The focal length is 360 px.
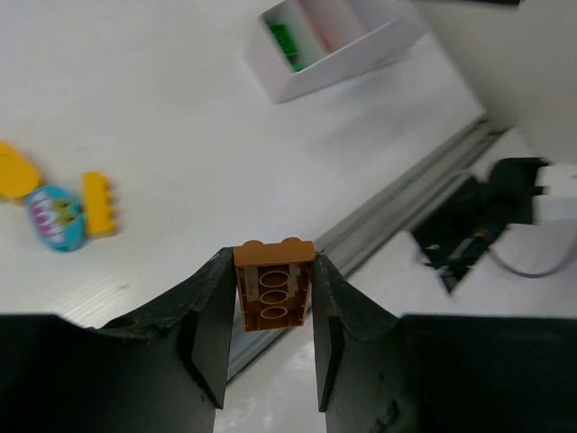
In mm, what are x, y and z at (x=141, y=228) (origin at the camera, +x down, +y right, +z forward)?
(10, -163, 391)

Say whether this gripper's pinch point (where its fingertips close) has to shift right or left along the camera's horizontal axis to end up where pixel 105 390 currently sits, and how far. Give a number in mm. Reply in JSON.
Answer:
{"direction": "left", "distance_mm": 19}

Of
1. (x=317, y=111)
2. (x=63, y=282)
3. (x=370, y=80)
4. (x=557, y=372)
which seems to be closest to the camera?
(x=557, y=372)

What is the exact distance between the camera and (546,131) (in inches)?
26.43

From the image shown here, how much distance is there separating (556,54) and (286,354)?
667 mm

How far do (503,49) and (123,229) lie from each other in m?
0.723

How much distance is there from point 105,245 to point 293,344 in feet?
0.782

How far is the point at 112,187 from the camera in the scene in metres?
0.390

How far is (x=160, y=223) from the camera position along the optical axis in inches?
15.78

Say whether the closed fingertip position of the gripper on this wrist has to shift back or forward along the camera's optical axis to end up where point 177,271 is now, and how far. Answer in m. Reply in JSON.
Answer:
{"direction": "forward", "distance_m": 0.244}

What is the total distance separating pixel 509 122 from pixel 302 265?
75.5 cm

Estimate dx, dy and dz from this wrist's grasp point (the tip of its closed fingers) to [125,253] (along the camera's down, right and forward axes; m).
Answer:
(0.019, -0.169, 0.228)

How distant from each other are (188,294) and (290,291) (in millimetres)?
71

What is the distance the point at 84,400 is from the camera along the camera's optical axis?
4.3cm

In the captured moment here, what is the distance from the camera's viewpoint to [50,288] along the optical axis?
343mm

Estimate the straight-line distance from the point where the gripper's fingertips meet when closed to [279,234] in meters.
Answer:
0.306

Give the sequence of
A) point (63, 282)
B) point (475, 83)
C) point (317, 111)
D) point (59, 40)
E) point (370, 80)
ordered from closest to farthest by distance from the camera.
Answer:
1. point (63, 282)
2. point (59, 40)
3. point (317, 111)
4. point (370, 80)
5. point (475, 83)

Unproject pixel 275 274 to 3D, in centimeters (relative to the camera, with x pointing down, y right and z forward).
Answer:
(2.3, -0.6, 15.1)

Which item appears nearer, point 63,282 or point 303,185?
point 63,282

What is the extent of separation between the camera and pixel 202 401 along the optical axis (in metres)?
0.087

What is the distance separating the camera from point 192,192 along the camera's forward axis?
1.392 feet

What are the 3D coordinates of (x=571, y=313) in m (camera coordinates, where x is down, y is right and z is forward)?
(0.169, 0.511, 0.633)

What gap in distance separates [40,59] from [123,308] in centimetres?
29.5

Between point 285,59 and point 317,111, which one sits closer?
point 285,59

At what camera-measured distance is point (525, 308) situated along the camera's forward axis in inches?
23.32

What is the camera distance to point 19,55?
38.8cm

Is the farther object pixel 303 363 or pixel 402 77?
pixel 402 77
